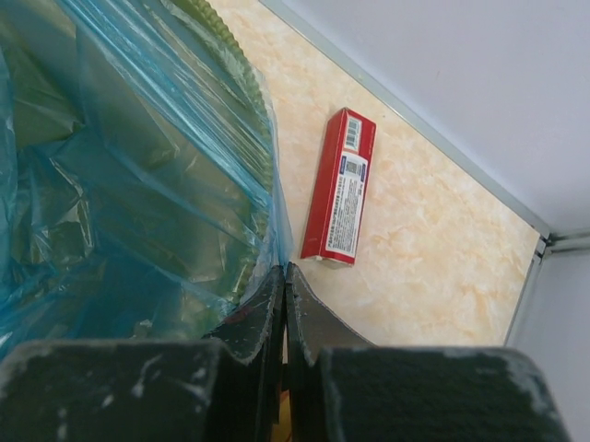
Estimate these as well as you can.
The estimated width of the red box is 6 cm.
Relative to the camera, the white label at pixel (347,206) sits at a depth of 40 cm.
